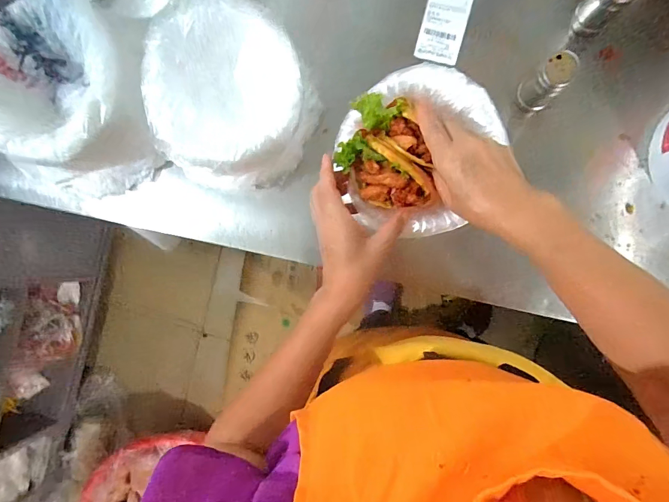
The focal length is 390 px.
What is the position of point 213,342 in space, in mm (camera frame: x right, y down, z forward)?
(-449, 343, 1417)

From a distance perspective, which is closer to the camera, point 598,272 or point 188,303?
point 598,272

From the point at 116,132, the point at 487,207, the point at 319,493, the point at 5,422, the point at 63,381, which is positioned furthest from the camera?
the point at 63,381

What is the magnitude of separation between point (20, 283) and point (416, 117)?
1218 mm

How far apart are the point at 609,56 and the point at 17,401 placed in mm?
1654

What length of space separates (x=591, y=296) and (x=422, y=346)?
0.186 m

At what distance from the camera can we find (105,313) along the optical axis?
1.318 metres

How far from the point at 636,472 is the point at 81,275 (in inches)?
56.30

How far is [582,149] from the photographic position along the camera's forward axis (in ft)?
1.764

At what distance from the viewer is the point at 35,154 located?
0.472 meters

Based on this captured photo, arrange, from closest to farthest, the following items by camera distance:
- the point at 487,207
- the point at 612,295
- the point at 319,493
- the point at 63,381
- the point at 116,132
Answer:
the point at 319,493 → the point at 612,295 → the point at 487,207 → the point at 116,132 → the point at 63,381

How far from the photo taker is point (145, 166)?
54.1 centimetres

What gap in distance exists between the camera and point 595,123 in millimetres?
527

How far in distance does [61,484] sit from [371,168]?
63.96 inches

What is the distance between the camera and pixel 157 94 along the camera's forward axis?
44.2 cm

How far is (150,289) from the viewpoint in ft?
4.429

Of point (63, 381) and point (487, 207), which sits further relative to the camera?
point (63, 381)

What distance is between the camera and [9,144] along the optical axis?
463mm

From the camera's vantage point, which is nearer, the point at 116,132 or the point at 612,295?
the point at 612,295

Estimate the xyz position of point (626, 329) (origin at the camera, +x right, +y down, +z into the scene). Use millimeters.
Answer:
(222, 60, 296)

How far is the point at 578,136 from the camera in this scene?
54.1 cm

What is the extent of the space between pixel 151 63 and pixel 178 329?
1.148 meters

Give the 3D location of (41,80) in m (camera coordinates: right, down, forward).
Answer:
(-0.380, -0.220, 0.513)
